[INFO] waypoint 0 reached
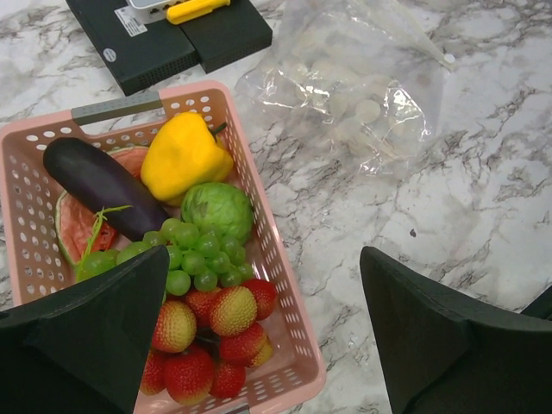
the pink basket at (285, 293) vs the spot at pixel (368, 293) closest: The spot at pixel (368, 293)
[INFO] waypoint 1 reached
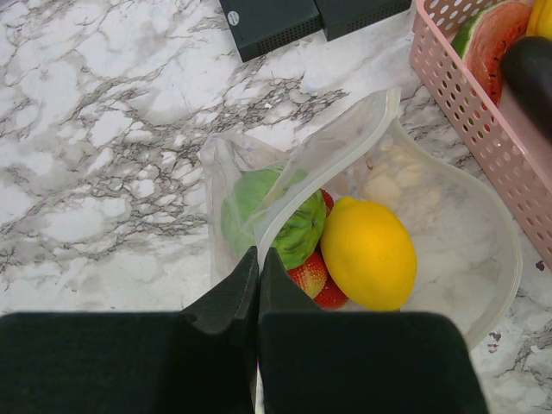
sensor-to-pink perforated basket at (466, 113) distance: 31.3 cm
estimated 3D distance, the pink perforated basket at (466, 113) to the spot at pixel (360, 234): 17.8 cm
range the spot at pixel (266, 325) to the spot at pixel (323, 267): 22.4 cm
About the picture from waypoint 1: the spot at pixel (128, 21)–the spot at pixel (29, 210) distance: 27.7 cm
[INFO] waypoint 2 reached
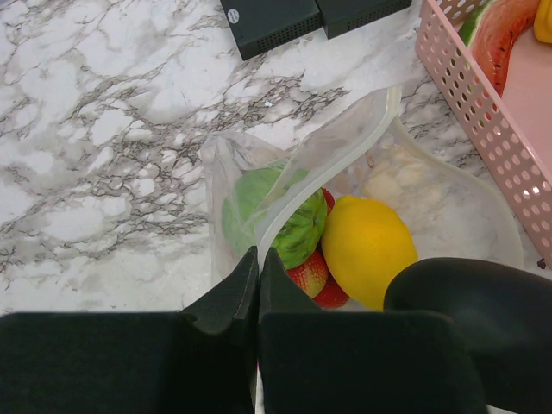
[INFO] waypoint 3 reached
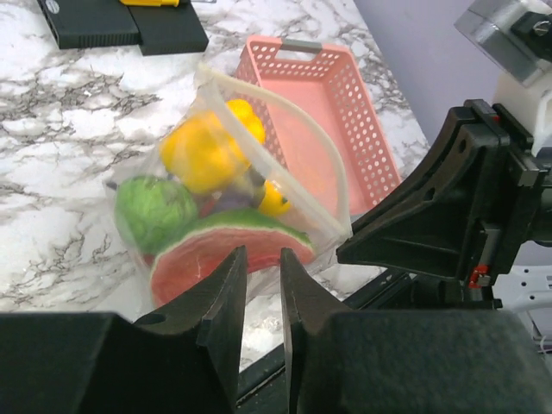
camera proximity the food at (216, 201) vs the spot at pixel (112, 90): The food at (216, 201)
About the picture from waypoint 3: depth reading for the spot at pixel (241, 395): 40.9 cm
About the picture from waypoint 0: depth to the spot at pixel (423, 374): 8.5 cm
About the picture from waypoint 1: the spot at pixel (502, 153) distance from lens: 28.9 cm
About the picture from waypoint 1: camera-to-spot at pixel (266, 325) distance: 3.3 cm
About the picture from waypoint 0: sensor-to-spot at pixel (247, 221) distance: 31.8 cm
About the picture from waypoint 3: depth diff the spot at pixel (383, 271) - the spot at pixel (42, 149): 20.0 cm
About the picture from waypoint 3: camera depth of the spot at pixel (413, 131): 75.4 cm
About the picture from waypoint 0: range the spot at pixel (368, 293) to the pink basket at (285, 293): 17.5 cm
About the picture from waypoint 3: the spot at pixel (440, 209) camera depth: 20.1 cm
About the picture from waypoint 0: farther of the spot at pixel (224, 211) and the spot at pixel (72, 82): The spot at pixel (72, 82)
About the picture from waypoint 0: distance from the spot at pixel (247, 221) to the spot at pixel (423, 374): 24.4 cm
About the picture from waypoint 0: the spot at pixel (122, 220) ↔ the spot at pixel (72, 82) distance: 22.2 cm
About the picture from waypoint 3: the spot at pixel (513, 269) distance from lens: 44.7 cm
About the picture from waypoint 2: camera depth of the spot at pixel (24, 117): 44.3 cm
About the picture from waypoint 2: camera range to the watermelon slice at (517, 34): 34.3 cm
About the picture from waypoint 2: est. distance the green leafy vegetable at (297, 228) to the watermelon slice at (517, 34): 33.2 cm
